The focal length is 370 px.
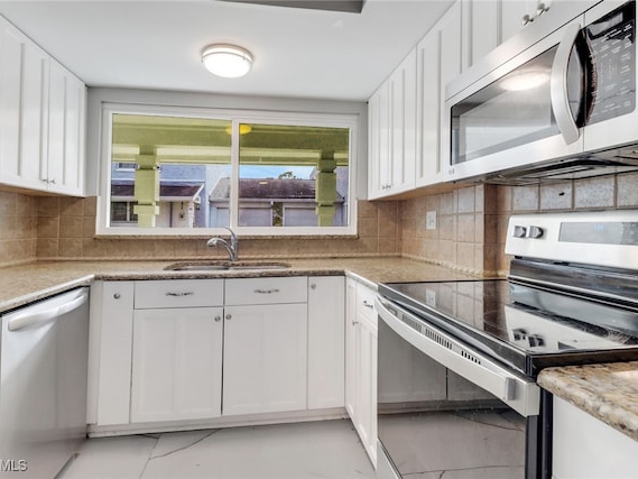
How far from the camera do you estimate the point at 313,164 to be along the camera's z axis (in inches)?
110

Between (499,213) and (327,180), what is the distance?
136cm

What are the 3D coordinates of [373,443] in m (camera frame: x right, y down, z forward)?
(0.23, 0.88, 1.60)

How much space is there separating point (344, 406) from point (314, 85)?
1.95 metres

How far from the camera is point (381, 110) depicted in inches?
93.2

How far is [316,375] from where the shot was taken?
2036 millimetres

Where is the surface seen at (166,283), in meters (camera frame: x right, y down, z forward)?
(-0.79, 0.23, 1.88)

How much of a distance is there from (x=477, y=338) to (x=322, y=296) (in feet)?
4.19

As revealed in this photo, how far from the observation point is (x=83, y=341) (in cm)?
174

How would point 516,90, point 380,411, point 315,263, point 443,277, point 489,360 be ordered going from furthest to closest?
point 315,263, point 443,277, point 380,411, point 516,90, point 489,360

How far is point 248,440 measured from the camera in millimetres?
1913

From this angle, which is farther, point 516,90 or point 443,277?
point 443,277

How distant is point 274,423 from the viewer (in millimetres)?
2052

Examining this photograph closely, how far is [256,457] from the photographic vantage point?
1775 mm

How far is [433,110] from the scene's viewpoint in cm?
167

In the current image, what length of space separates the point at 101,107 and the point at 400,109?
194 centimetres

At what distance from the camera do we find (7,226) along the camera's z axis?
2.07m

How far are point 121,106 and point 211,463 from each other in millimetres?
2238

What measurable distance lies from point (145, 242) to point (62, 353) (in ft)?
3.58

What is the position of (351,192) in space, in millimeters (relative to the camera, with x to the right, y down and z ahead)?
(243, -355, 2799)

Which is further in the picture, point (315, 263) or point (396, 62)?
point (315, 263)

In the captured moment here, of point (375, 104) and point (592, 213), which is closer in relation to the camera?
point (592, 213)

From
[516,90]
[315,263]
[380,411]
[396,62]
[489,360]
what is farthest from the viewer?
[315,263]
